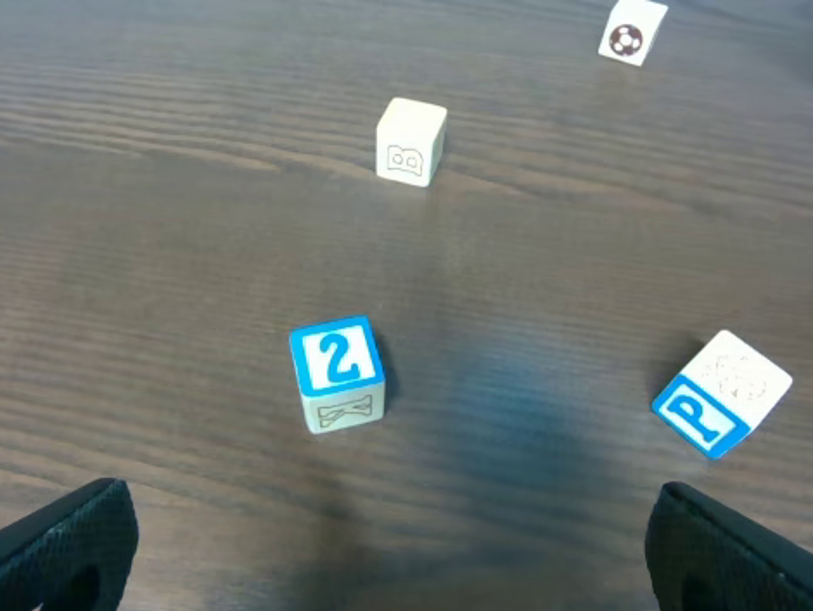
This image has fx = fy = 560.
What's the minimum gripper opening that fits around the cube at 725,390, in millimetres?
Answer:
41 mm
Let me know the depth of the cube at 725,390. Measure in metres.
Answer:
0.199 m
